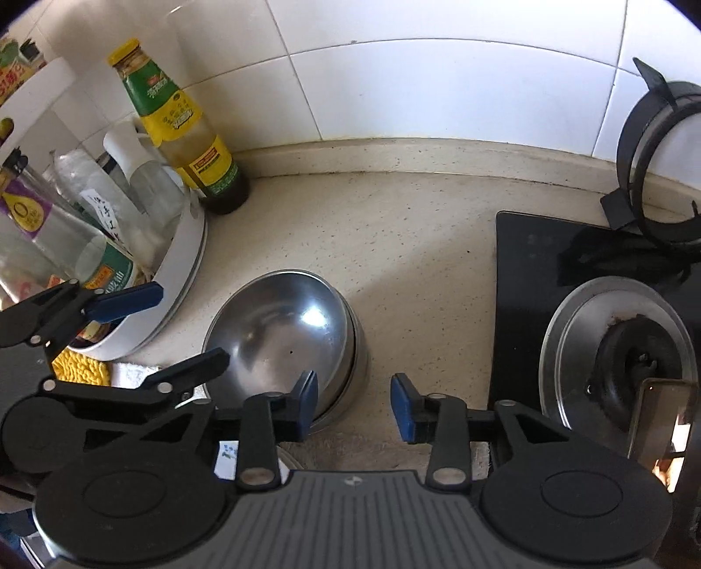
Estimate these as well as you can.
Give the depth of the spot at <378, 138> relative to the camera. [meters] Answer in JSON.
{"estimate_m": 0.346}
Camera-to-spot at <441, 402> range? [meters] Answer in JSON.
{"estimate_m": 0.093}
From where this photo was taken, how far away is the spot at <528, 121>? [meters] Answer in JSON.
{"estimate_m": 0.268}
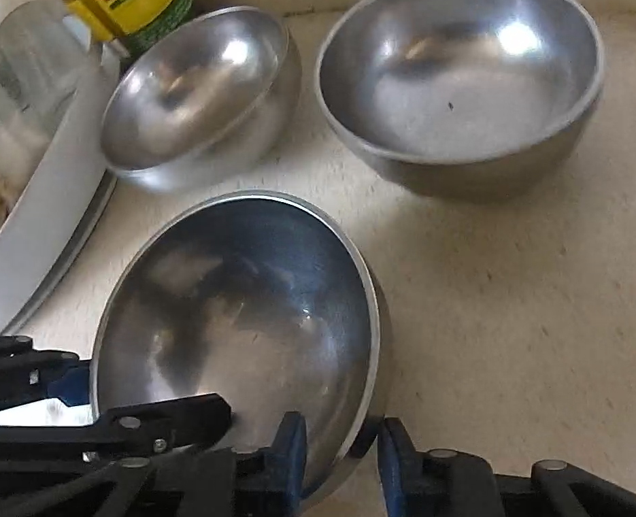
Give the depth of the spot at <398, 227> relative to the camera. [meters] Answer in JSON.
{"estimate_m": 0.219}
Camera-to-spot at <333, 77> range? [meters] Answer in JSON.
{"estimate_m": 0.199}
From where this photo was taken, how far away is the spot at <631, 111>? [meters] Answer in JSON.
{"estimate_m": 0.200}
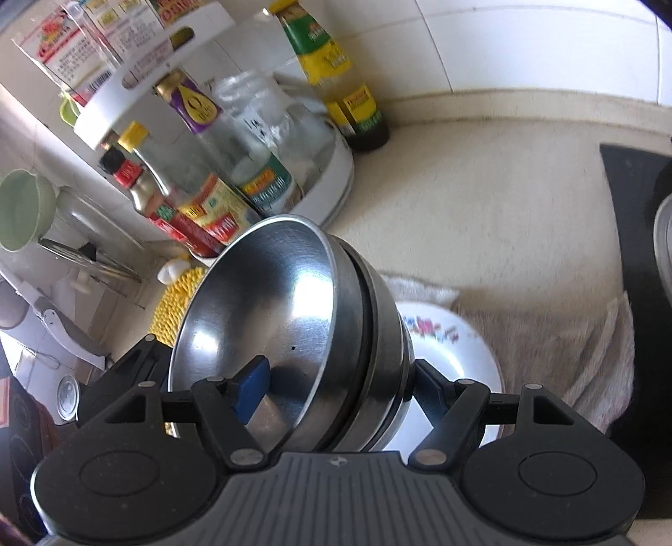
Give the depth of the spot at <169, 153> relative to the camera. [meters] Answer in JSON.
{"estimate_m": 0.281}
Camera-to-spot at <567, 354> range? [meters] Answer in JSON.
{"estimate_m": 0.197}
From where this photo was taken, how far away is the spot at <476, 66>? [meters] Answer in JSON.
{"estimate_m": 0.309}
